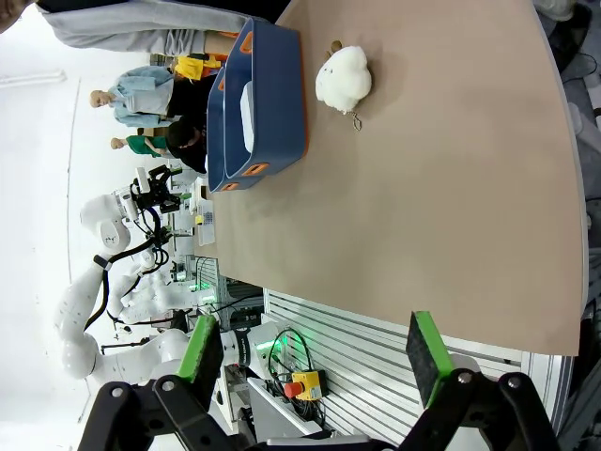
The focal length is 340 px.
| the spot at (x=424, y=284) depth from viewpoint (millimeters) | 324 |
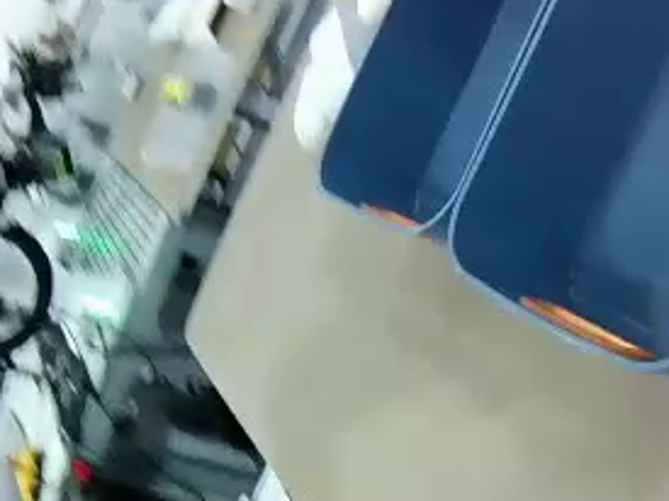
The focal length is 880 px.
| the spot at (x=222, y=224) depth from viewpoint (millimeters) | 1872 |
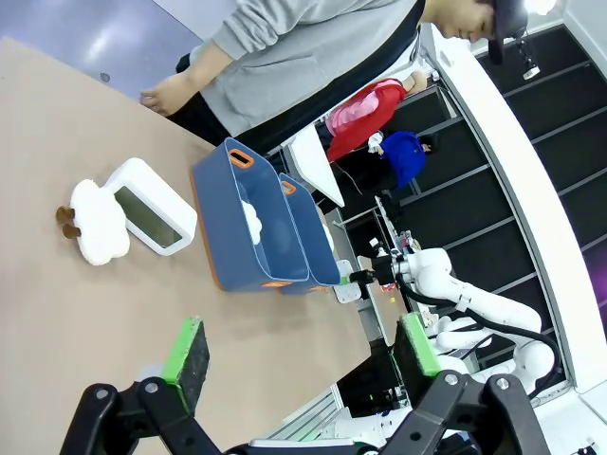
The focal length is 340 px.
| the spot at (x=563, y=166) depth from viewpoint (millimeters) | 3506 |
